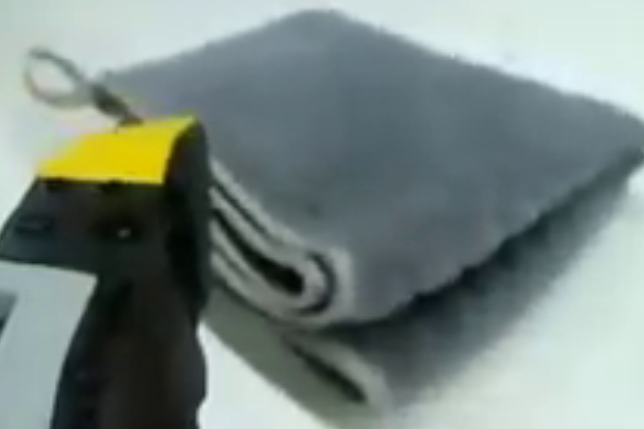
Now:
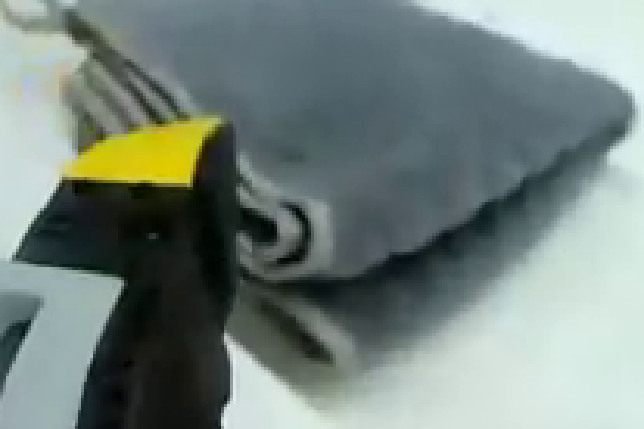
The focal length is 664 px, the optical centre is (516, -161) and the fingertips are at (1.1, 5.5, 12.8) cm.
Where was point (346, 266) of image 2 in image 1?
[370, 309]
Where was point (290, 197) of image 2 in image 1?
[314, 248]
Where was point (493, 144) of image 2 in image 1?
[506, 183]
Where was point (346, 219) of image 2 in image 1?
[369, 264]
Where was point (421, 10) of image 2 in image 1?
[438, 57]
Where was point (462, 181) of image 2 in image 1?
[481, 219]
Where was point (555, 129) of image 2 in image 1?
[572, 164]
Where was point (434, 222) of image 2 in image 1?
[455, 260]
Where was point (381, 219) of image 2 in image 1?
[403, 261]
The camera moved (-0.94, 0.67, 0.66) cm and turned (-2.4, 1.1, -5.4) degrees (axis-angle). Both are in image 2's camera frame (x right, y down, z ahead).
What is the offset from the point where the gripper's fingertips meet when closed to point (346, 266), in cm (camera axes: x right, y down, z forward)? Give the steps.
In image 1: (370, 309)
Lens distortion: too large to triangulate
Estimated depth ≈ 12.6 cm
Right of the camera ≈ -3.9 cm
Down from the camera ≈ 9.8 cm
Offset = (right, down, depth) - fingertips = (-3.9, 9.8, 12.6) - (1.1, 5.5, 12.8) = (-5.0, 4.3, -0.2) cm
Between the fingers? no
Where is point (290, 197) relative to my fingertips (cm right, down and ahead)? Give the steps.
In image 1: (314, 248)
Lens distortion: too large to triangulate
Estimated depth ≈ 13.8 cm
Right of the camera ≈ -5.5 cm
Down from the camera ≈ 8.7 cm
Offset = (right, down, depth) - fingertips = (-5.5, 8.7, 13.8) - (1.1, 5.5, 12.8) = (-6.6, 3.2, 1.0) cm
Between the fingers? no
